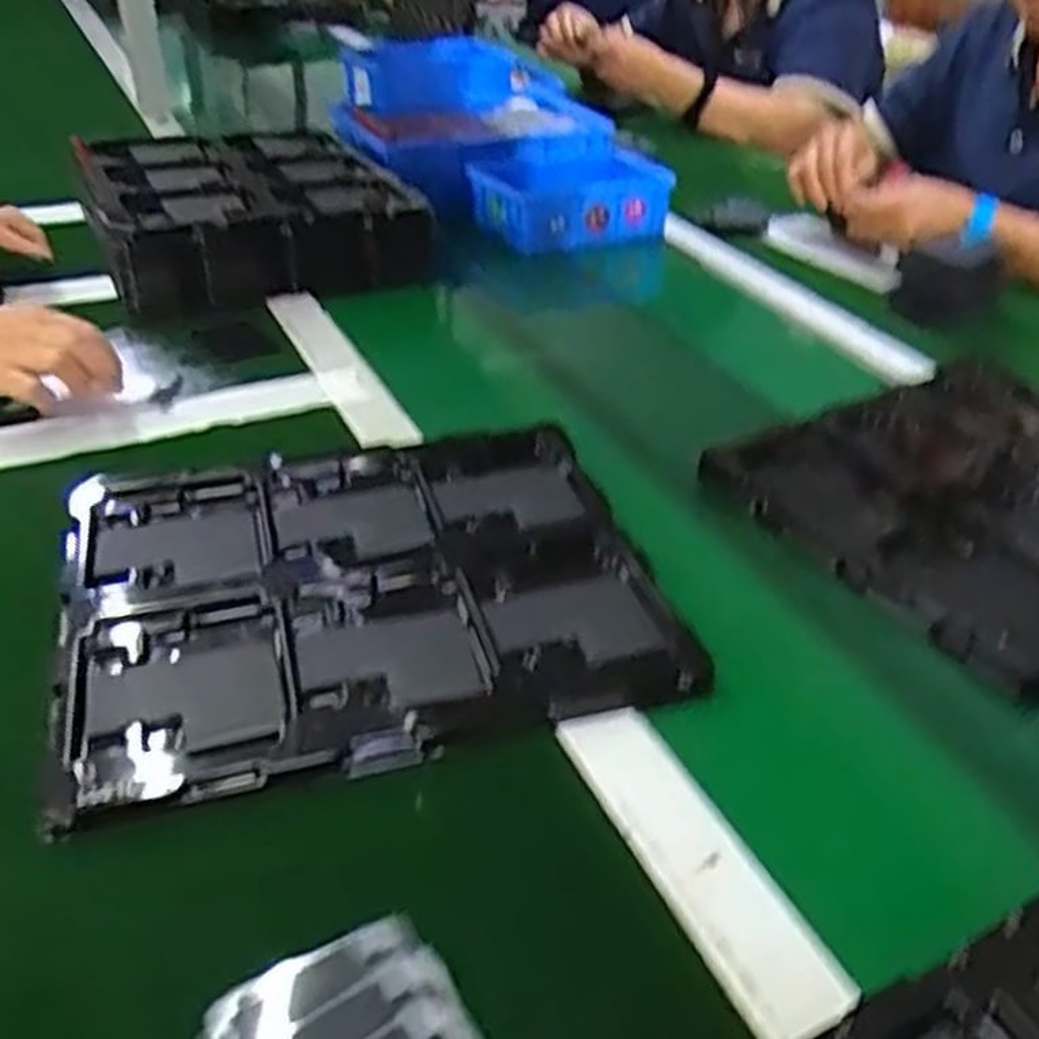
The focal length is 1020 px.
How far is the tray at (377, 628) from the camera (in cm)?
59.8
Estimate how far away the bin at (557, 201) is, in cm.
115.8
